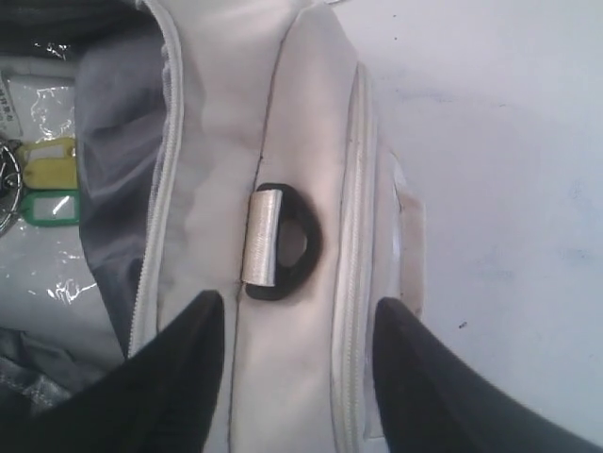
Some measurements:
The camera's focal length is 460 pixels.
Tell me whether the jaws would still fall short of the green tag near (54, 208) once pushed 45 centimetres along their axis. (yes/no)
No.
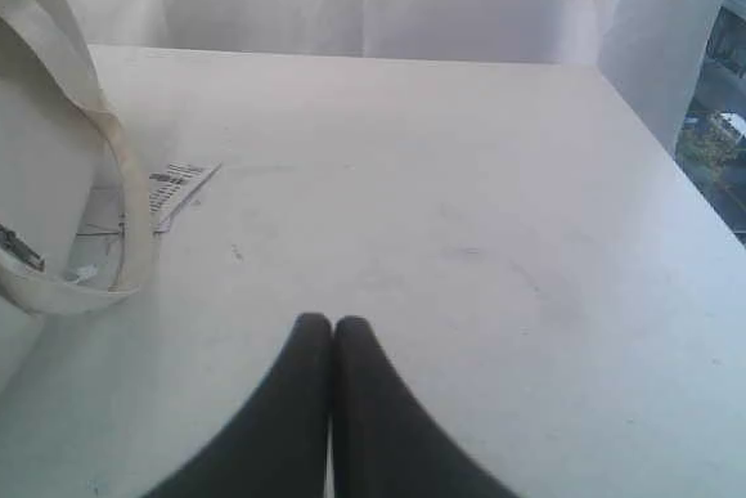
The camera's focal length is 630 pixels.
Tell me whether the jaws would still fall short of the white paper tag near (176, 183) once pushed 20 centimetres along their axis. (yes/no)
Yes.
